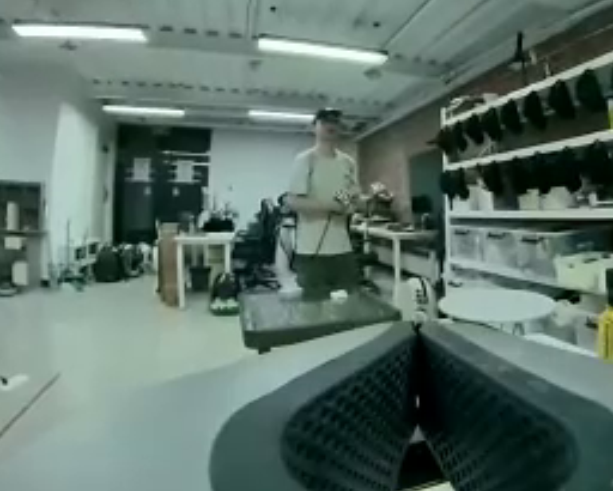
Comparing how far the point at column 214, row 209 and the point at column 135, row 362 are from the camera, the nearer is the point at column 135, row 362.
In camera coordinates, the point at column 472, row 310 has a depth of 4.7 feet.
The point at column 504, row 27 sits 9.6 feet from the camera.
